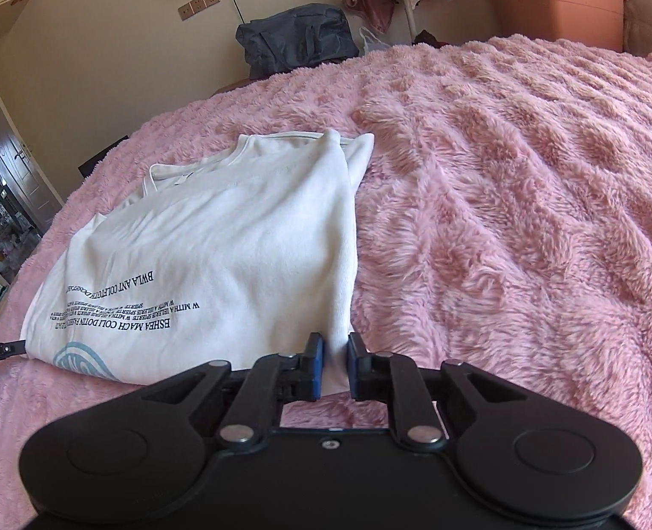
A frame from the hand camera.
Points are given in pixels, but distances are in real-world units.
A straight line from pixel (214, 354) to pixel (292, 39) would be 1.472 meters long.
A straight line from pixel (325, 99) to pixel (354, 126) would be 0.126 meters long.
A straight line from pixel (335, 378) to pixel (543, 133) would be 0.297 meters long.
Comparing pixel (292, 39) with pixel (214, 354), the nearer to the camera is pixel (214, 354).
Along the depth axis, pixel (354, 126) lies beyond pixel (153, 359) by 0.164 meters.
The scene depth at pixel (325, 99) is 0.440 meters.
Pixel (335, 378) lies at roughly 0.134 meters from the camera.
